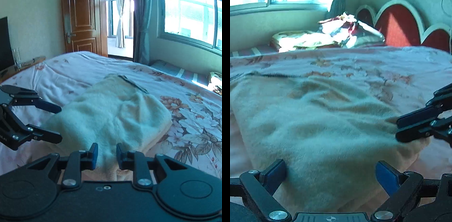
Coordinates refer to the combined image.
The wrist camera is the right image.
I need to know which of the cream fleece garment located at <317, 120> and the spot at pixel <444, 63> is farther from the camera.
=> the spot at pixel <444, 63>
Compute the depth of the red headboard located at <399, 23> in camera coordinates. (in m)
=> about 1.70 m
Along the viewing direction, how far away is the spot at pixel <443, 0>, in m?
=> about 1.25 m
For this image, is the camera closer to the spot at pixel <305, 48> or not, when compared with the spot at pixel <413, 168>? Answer yes or no.
=> no
At what distance from the camera does the spot at pixel <441, 172> appear, in m?
=> about 0.24 m
Guess how far the spot at pixel <328, 36> is from the lens. (in m)
=> about 1.65 m
The spot at pixel <334, 18>: more than 3 m from the lens or not? Answer yes or no.
=> no
